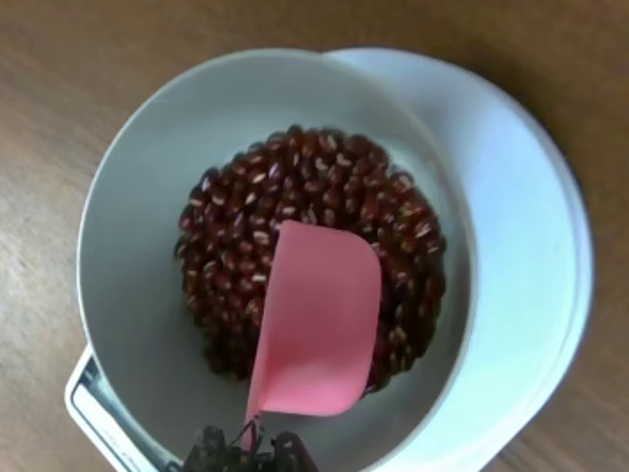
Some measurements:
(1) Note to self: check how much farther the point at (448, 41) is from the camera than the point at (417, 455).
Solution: 34 mm
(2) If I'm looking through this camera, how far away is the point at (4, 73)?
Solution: 306 mm
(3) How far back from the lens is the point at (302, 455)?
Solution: 80 mm
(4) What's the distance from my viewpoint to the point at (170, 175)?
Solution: 193 mm
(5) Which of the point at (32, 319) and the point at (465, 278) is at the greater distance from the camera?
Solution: the point at (32, 319)
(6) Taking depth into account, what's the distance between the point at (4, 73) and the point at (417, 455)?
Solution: 285 mm
